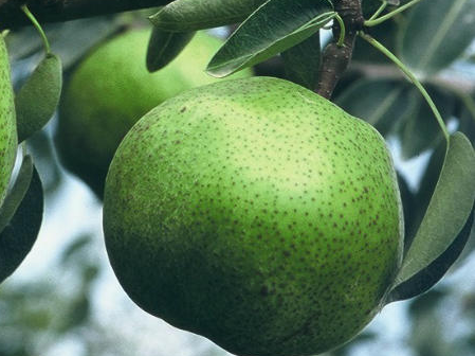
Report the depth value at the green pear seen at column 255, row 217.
374 millimeters
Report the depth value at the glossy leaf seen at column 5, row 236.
428 millimeters
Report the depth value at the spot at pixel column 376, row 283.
393 millimeters
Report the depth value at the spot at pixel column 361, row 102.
570 millimeters
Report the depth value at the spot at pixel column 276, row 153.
382 millimeters
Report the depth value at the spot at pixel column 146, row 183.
388 millimeters
